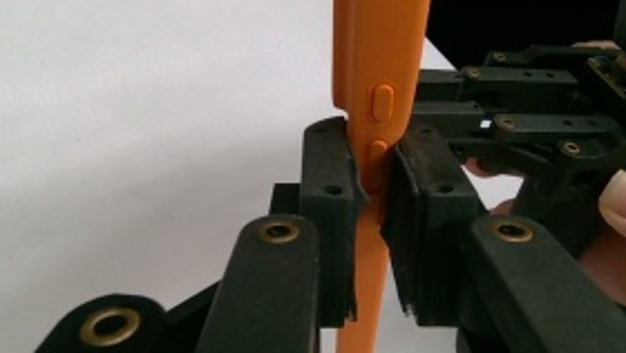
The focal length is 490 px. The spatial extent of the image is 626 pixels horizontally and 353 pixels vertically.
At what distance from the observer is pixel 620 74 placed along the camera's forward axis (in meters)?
0.200

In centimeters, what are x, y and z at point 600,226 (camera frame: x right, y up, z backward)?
(12.9, -2.3, -21.2)

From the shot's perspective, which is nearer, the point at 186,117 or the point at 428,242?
the point at 428,242

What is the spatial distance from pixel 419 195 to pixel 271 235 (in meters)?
0.027

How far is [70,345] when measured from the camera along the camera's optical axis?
0.059 metres

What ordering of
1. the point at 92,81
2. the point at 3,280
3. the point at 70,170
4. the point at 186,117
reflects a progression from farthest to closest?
the point at 186,117
the point at 92,81
the point at 70,170
the point at 3,280

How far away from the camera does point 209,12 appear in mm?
344

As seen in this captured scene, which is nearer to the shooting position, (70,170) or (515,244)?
(515,244)

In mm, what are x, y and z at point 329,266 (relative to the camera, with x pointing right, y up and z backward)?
(3, -16, -84)

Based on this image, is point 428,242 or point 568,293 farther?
point 428,242

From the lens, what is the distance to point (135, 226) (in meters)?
0.222

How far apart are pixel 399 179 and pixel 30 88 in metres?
0.210

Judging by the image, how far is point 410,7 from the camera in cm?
8.5

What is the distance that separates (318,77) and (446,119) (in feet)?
0.659

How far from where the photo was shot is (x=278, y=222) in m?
0.080

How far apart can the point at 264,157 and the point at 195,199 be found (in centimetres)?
5.8

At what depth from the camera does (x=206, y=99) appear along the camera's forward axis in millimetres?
293

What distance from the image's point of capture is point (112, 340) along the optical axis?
0.060 m

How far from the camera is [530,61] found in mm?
218

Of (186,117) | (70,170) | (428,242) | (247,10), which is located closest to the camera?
(428,242)

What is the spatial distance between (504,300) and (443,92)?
0.151 meters

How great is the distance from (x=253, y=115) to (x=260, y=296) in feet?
0.824

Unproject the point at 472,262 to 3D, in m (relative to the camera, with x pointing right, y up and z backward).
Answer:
(0.025, -0.013, -0.075)
